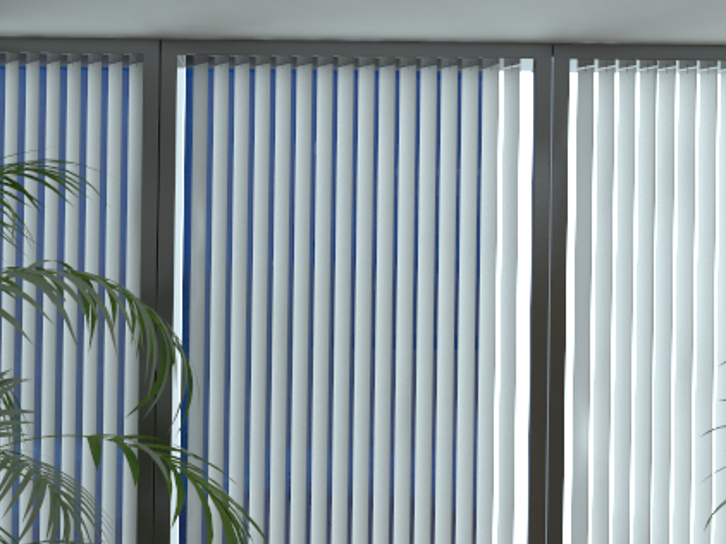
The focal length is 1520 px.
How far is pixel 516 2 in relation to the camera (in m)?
5.57

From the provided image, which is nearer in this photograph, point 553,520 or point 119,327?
point 553,520

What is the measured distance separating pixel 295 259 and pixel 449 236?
2.03ft

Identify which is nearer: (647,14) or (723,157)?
(647,14)

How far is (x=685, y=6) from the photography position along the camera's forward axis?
555 cm

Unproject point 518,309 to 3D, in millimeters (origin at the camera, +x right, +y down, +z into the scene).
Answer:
(617, 147, 6026)

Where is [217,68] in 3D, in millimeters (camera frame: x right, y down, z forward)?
(-568, -789, 6205)

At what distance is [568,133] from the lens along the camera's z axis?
5.96 meters

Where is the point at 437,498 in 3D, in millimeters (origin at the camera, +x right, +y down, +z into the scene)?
(293, 885, 5904)

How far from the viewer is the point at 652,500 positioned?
19.2 ft

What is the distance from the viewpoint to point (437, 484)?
19.4ft

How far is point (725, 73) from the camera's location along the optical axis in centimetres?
608

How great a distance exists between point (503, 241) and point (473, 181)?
260 millimetres

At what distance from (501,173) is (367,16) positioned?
83 centimetres

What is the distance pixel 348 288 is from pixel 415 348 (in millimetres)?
354

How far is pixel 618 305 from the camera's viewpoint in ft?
19.6

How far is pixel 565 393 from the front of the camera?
5.81 metres

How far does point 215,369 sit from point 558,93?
5.60ft

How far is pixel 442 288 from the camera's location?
6018mm

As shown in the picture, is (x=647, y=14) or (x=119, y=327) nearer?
(x=647, y=14)

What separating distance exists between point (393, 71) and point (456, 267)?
80 centimetres
